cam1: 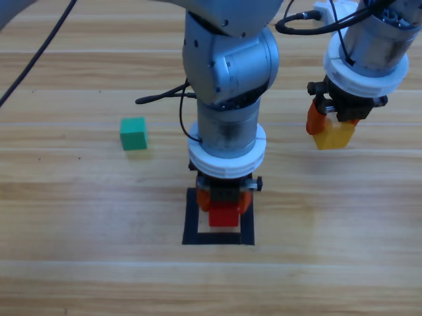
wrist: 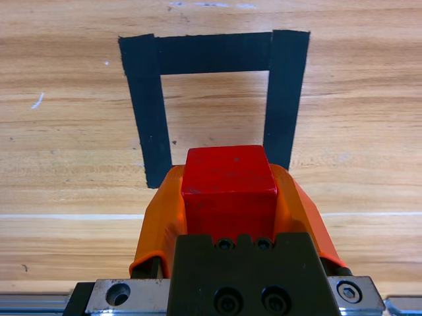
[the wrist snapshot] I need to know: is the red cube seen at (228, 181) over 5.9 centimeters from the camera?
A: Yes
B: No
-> A
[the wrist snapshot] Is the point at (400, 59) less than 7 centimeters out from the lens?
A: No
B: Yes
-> A
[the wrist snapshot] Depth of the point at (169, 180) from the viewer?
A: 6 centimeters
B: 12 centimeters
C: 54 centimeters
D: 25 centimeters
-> B
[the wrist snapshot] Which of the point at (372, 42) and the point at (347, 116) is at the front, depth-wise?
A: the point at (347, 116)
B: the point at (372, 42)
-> B
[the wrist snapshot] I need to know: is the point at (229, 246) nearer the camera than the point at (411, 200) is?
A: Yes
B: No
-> A
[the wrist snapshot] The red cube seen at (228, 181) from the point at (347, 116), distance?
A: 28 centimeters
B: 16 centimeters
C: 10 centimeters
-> C
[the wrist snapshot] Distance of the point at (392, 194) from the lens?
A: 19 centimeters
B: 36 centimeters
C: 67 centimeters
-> A
